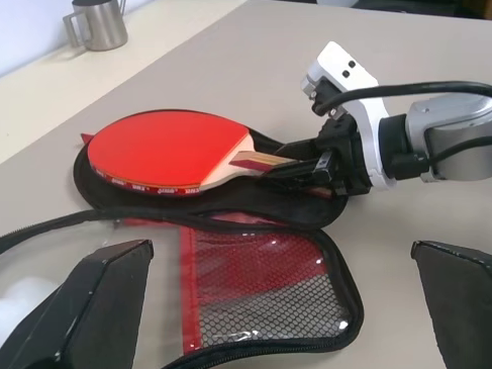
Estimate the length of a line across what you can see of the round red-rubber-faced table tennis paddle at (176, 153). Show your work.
True size ≈ 16.9 cm
Edges: (88, 153), (260, 153)
Apparent size = 260 − 88 = 172 px
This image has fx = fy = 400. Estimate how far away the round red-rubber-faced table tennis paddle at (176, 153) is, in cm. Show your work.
Distance = focal length × true size ÷ apparent size = 400 × 16.9 ÷ 172 = 39.3 cm
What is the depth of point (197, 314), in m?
0.260
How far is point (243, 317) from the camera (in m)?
0.255
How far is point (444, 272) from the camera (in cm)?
8.9
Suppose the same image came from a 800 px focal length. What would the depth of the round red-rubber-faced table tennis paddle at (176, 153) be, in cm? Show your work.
Distance = focal length × true size ÷ apparent size = 800 × 16.9 ÷ 172 = 78.6 cm
